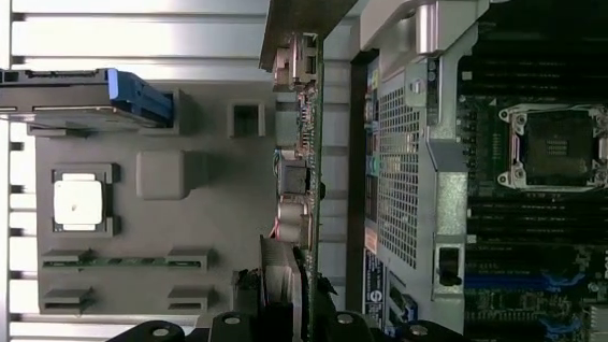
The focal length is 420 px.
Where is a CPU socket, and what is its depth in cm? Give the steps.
Position in the image: (559, 141)
Endpoints: (552, 104), (552, 190)
Size in the image = 190 - 104 = 86 px
True size ~ 7.4 cm
Distance from the camera = focal length * true size / size in the image = 420 * 7.4 / 86 = 36.1 cm
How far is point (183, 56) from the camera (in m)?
0.386
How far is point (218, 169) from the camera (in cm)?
38.1
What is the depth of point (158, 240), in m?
0.382
